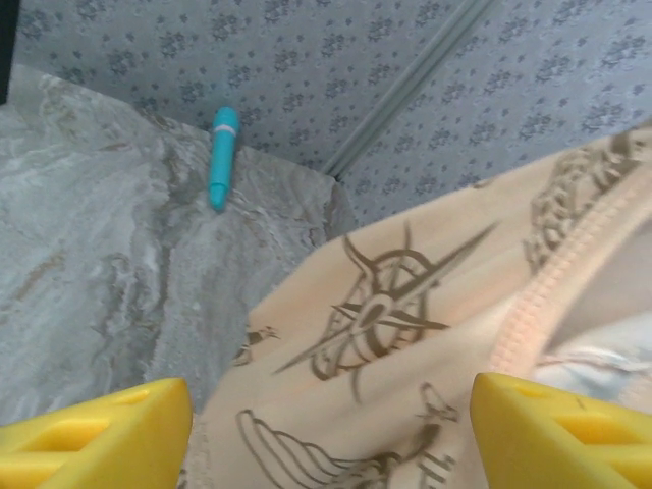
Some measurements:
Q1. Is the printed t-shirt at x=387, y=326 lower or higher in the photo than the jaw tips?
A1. In the photo, the printed t-shirt at x=387, y=326 appears higher than the jaw tips.

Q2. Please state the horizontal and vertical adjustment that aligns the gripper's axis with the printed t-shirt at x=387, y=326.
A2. Move the gripper 2.5 centimeters to the right and 3.1 centimeters down.

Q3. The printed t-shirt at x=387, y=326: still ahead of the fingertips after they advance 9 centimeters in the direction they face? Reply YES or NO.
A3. NO

